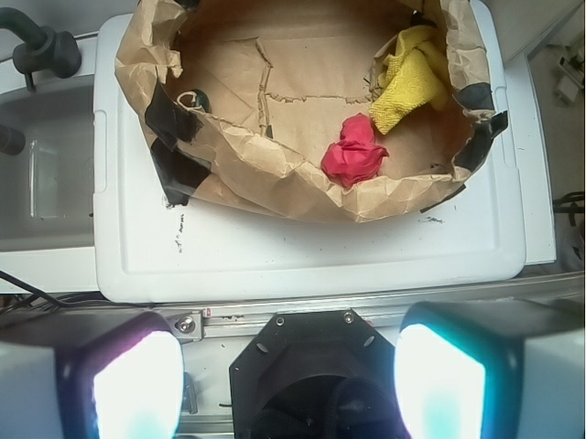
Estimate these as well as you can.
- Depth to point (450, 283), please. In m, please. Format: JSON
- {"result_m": 0.282}
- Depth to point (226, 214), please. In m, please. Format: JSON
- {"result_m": 0.286}
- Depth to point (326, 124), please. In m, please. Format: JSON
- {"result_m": 0.275}
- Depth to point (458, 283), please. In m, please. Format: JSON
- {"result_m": 0.283}
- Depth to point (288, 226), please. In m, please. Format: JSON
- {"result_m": 0.285}
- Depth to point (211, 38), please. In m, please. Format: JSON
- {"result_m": 0.282}
